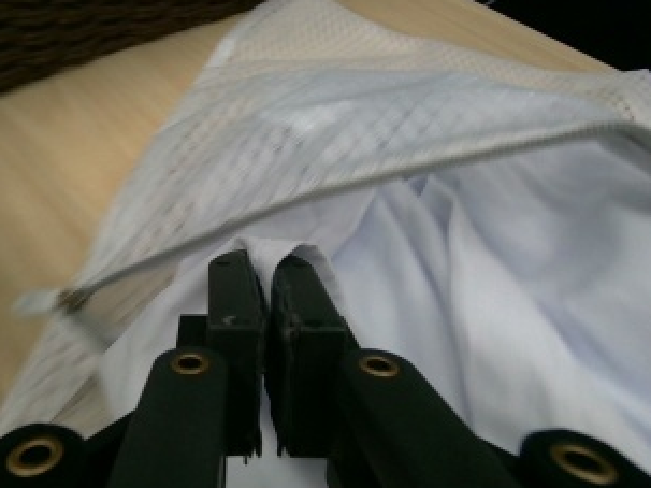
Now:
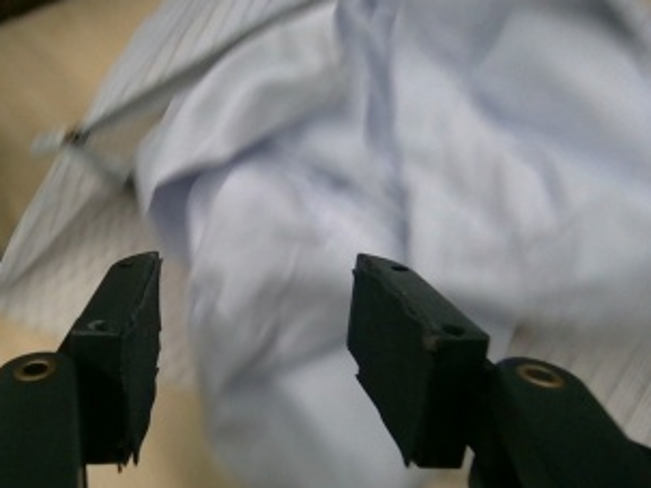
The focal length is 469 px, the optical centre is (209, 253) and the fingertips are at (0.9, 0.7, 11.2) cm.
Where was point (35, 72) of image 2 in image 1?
[24, 162]
